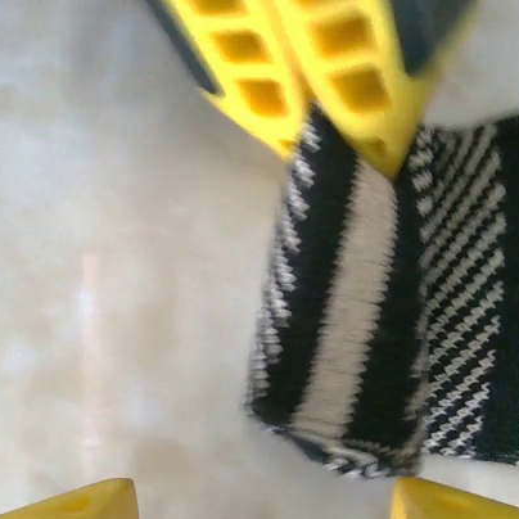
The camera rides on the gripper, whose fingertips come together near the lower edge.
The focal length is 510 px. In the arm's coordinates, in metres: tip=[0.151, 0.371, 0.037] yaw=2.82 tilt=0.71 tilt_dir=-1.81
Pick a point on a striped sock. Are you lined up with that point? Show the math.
Striped sock: at (466, 321)
Where the gripper would land if lowered vertically: (271, 491)
Error right in the picture ≈ 0.049 m
Error up in the picture ≈ 0.040 m
Picture right, in the arm's axes = (cos(yaw), sin(yaw)) = (cos(2.82), sin(2.82)) = (-0.949, 0.316)
Picture up, in the arm's axes = (-sin(yaw), cos(yaw)) = (-0.316, -0.949)
Move = error right · picture right + error up · picture up = 0.049 · (-0.949, 0.316) + 0.040 · (-0.316, -0.949) = (-0.059, -0.022) m
New position = tip + move = (0.151, 0.371) + (-0.059, -0.022) = (0.092, 0.349) m
Distance to move = √((-0.059)² + (-0.022)²) = 0.063 m
Lined up (within 0.02 m)? 0.063 ≥ 0.02, so no
